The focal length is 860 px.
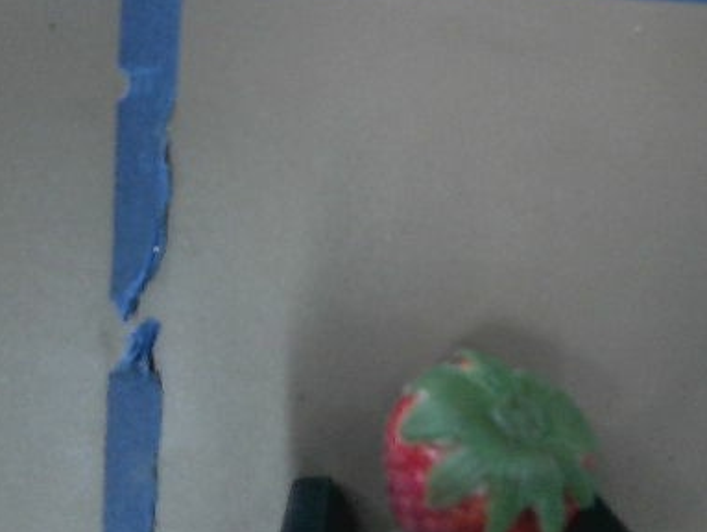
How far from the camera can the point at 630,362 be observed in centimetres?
14.2

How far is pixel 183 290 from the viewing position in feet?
0.480

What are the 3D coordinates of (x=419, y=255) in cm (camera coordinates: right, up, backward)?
(1.1, 0.2, -14.2)

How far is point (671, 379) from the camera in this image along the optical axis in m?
0.142

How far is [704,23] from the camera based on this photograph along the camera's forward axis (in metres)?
0.131

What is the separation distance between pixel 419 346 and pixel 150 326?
0.046 metres

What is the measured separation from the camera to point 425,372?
0.477 ft

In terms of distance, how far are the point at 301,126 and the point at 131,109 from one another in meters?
0.028

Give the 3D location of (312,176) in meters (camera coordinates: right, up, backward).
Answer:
(-0.007, 0.015, -0.141)

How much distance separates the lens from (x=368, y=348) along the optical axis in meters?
0.145

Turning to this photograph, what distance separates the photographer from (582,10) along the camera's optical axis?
132mm

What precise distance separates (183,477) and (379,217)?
0.188ft

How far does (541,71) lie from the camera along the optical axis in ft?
0.442

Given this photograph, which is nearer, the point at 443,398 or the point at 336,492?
the point at 443,398

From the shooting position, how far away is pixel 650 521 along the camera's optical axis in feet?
0.482

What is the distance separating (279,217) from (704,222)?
0.227ft

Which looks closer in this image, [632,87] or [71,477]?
[632,87]

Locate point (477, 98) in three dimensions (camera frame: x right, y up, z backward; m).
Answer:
(0.020, 0.027, -0.136)

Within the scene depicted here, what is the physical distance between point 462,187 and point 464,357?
2.7 cm
